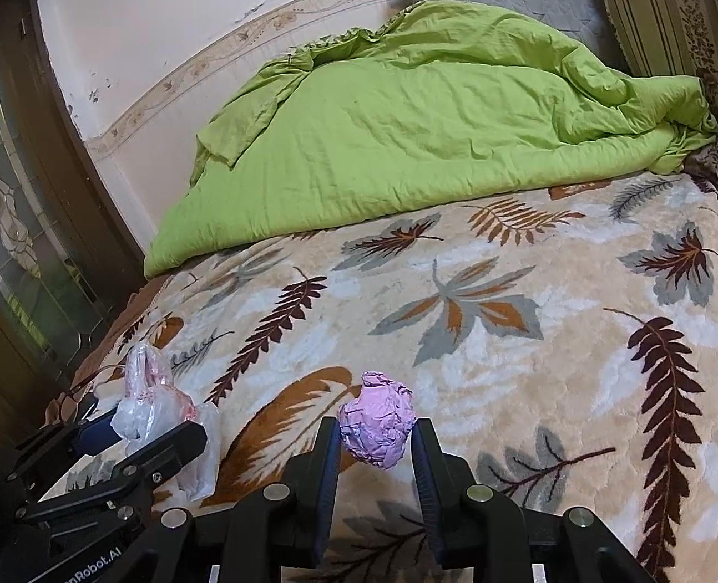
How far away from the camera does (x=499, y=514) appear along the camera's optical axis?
2.35 inches

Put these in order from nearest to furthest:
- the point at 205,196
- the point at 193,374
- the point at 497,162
the point at 193,374 → the point at 497,162 → the point at 205,196

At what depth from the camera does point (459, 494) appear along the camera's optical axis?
70mm

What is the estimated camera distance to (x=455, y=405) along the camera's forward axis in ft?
0.71

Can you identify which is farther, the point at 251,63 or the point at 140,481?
the point at 251,63

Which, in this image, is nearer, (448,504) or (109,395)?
(448,504)

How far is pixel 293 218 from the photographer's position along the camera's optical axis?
1.946ft

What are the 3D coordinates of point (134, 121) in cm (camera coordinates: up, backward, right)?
(63.0, -89.8, -78.5)

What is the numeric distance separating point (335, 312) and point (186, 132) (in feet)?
3.14

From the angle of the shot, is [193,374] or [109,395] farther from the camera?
[109,395]

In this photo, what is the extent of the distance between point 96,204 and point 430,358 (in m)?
1.25

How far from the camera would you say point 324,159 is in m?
0.58

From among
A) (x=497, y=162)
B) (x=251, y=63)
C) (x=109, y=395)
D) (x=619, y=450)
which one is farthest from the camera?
(x=251, y=63)

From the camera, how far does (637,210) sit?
342mm

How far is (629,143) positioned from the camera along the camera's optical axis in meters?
0.41

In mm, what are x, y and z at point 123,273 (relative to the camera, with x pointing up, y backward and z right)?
(96, -1018, -847)

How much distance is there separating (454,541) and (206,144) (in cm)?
86.3

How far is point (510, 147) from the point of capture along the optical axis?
0.51 meters

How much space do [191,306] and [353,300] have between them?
30.6 cm

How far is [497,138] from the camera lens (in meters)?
0.53

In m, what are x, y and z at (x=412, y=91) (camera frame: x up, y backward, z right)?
(0.404, -0.591, 0.100)

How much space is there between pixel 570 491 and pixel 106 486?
22.3 cm

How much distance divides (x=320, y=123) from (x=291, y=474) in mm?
646
